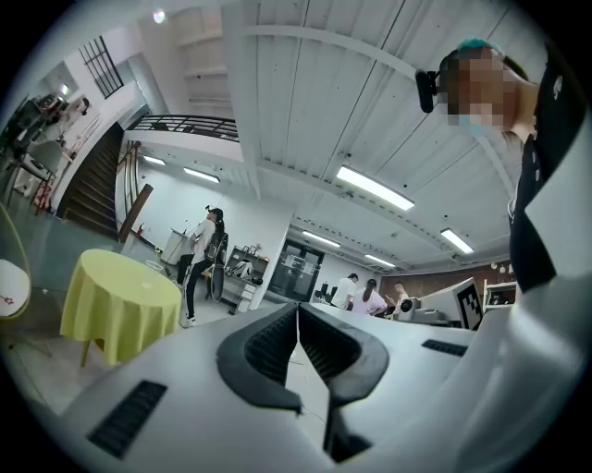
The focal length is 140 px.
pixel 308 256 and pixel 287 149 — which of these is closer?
pixel 287 149

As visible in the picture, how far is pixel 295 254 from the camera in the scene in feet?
16.900

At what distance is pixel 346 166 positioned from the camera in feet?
5.014

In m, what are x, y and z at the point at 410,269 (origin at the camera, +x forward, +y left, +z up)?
(4.251, -4.258, -1.220)

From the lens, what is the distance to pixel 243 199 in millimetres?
3451

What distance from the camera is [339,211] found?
3.116 metres

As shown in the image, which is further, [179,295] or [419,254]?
[419,254]

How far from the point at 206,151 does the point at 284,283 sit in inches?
178.17

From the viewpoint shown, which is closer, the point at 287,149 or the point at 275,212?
the point at 287,149

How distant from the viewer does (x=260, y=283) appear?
2730 millimetres

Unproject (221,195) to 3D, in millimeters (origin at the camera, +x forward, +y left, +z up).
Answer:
(3396, 1972, 1104)

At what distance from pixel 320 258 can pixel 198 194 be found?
14.973 ft

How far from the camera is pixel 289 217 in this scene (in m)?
3.522

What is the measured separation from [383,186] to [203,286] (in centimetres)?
333.4

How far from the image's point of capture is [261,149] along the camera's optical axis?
7.069ft

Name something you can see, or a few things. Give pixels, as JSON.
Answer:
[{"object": "yellow table", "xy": [121, 304]}, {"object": "white table", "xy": [8, 276]}]

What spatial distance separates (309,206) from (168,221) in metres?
3.790

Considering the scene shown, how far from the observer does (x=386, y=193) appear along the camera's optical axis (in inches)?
63.44
